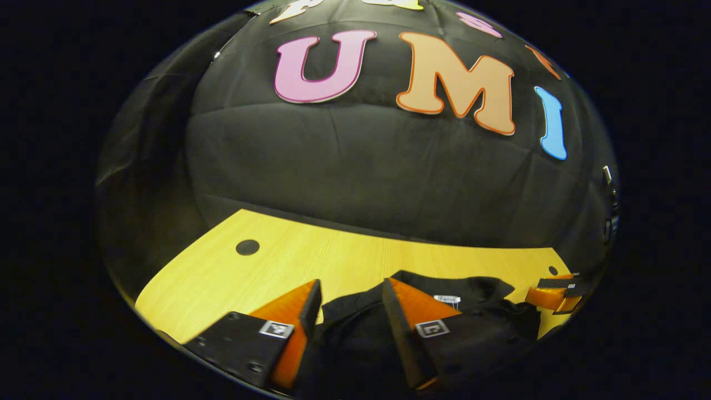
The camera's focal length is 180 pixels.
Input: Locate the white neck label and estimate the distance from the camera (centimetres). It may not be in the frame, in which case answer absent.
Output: (447, 299), 22.1 centimeters
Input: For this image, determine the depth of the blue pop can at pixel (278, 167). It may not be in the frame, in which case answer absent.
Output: absent
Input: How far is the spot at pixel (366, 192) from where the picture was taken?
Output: 41.3 centimeters
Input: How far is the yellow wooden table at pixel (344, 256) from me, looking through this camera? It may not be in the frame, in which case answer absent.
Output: 32.1 centimeters
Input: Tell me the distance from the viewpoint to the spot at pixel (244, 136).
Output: 42.1 centimeters
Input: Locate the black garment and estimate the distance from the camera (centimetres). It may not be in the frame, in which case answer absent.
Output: (472, 290), 22.8 centimeters
